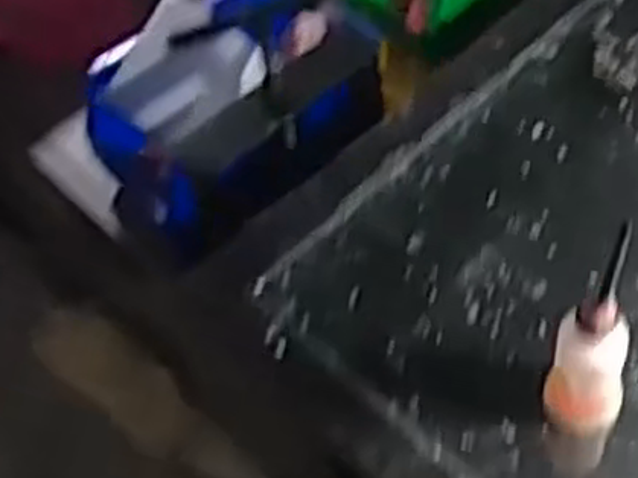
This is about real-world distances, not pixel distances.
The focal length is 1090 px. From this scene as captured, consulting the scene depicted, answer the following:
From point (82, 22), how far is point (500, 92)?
0.548 metres

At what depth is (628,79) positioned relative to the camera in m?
0.703

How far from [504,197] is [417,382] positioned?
0.463 ft

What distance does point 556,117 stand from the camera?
719mm

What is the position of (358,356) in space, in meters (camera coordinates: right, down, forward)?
(0.024, 0.069, 0.639)

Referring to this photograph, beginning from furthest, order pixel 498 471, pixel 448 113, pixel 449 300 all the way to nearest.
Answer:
pixel 448 113
pixel 449 300
pixel 498 471

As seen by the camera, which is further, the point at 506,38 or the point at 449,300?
the point at 506,38

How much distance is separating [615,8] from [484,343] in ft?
0.938

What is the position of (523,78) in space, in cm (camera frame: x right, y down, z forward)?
(14.0, -10.9, 74.3)

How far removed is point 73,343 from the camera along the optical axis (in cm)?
119.3

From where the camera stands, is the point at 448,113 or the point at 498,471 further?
the point at 448,113

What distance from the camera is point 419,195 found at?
69.8 centimetres

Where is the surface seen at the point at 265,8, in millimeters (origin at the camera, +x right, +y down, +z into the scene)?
(-40, -181, 890)

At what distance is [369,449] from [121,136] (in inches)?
16.65

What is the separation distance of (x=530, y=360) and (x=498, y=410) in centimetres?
3.8

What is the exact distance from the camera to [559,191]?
2.260 feet

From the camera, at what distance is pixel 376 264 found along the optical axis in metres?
0.673

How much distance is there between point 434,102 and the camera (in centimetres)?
73.9

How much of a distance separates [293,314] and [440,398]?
0.104 metres

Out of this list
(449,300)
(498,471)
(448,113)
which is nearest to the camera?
(498,471)

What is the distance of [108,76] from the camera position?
0.886 m

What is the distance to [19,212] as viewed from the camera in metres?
1.549
